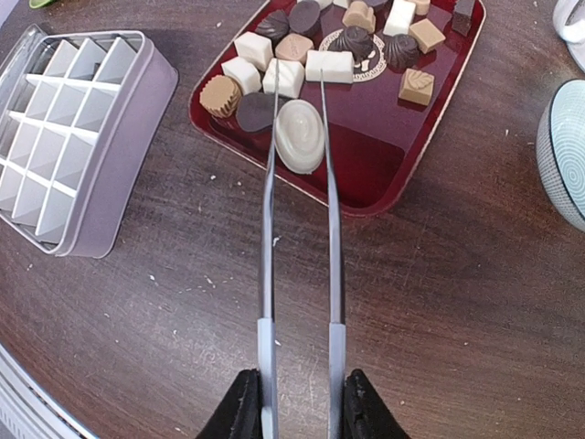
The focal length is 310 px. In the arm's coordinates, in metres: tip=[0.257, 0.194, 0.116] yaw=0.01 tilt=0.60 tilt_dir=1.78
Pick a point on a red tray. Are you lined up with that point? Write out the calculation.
Red tray: at (380, 133)
Going straight down, the gripper lands at: (323, 326)
Gap right in the picture ≈ 0.044 m
Gap up in the picture ≈ 0.132 m
Picture right, in the arm's axes = (cos(yaw), sin(yaw)) = (cos(0.01), sin(0.01)) = (1.000, 0.010)
Picture up, in the arm's axes = (-sin(yaw), cos(yaw)) = (-0.010, 1.000)
Move = gap right × picture right + gap up × picture up = 0.044 × (1.000, 0.010) + 0.132 × (-0.010, 1.000) = (0.043, 0.132) m
Target = tip + move = (0.257, 0.194) + (0.043, 0.132) = (0.300, 0.326) m
Distance to move = √(0.043² + 0.132²) = 0.139 m
Lined up (within 0.02 m)? 0.139 ≥ 0.02, so no
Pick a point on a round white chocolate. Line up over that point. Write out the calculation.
Round white chocolate: at (299, 133)
Going straight down, the gripper lands at: (323, 326)
Gap right in the picture ≈ -0.004 m
Gap up in the picture ≈ 0.101 m
Picture right, in the arm's axes = (cos(yaw), sin(yaw)) = (cos(0.01), sin(0.01)) = (1.000, 0.010)
Picture up, in the arm's axes = (-sin(yaw), cos(yaw)) = (-0.010, 1.000)
Move = gap right × picture right + gap up × picture up = -0.004 × (1.000, 0.010) + 0.101 × (-0.010, 1.000) = (-0.005, 0.101) m
Target = tip + move = (0.257, 0.194) + (-0.005, 0.101) = (0.252, 0.295) m
Distance to move = √((-0.005)² + 0.101²) = 0.101 m
Already lined up (within 0.02 m)? 0.101 ≥ 0.02, so no
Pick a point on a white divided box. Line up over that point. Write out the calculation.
White divided box: at (51, 125)
Going straight down, the gripper lands at: (323, 326)
Gap right in the picture ≈ -0.217 m
Gap up in the picture ≈ 0.150 m
Picture right, in the arm's axes = (cos(yaw), sin(yaw)) = (cos(0.01), sin(0.01)) = (1.000, 0.010)
Picture up, in the arm's axes = (-sin(yaw), cos(yaw)) = (-0.010, 1.000)
Move = gap right × picture right + gap up × picture up = -0.217 × (1.000, 0.010) + 0.150 × (-0.010, 1.000) = (-0.218, 0.148) m
Target = tip + move = (0.257, 0.194) + (-0.218, 0.148) = (0.039, 0.342) m
Distance to move = √((-0.218)² + 0.148²) = 0.263 m
Already lined up (within 0.02 m)? 0.263 ≥ 0.02, so no
